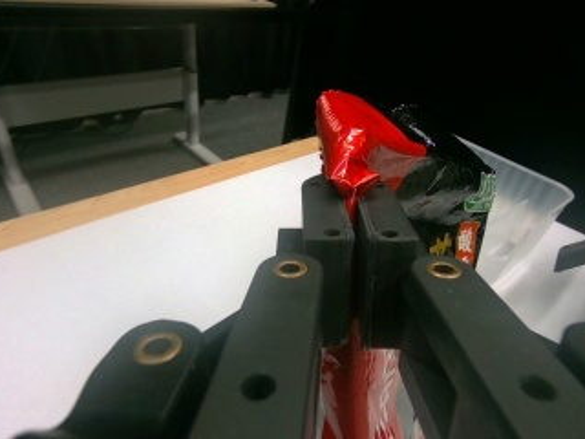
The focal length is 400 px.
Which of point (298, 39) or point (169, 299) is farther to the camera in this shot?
point (298, 39)

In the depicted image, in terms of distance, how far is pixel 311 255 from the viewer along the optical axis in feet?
0.277

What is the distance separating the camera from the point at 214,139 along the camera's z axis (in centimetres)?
210.3

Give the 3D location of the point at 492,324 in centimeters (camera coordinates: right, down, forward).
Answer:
(3.1, 1.6, 5.9)

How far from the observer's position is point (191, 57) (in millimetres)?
1695

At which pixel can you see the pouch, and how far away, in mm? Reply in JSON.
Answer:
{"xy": [359, 138], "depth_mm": 109}

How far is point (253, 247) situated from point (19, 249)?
223mm

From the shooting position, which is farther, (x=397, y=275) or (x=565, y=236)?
(x=565, y=236)

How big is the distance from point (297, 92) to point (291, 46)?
1294mm

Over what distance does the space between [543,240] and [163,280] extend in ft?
1.550

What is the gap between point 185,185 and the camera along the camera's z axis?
542 millimetres

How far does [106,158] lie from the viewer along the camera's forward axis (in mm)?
1837

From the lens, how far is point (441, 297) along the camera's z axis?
0.219 feet

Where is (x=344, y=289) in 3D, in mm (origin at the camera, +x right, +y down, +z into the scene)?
(12, 15, 87)

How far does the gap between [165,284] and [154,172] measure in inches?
59.23

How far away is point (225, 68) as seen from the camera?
8.007ft

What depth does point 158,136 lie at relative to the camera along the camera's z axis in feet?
6.808
